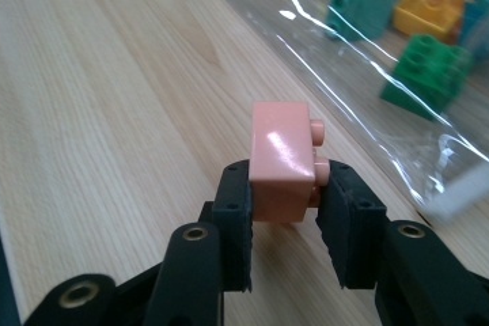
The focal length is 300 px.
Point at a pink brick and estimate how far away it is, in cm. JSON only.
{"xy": [281, 158], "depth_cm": 8.5}
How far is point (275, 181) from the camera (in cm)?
8.2
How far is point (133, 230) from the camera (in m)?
0.12
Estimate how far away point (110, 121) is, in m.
0.15
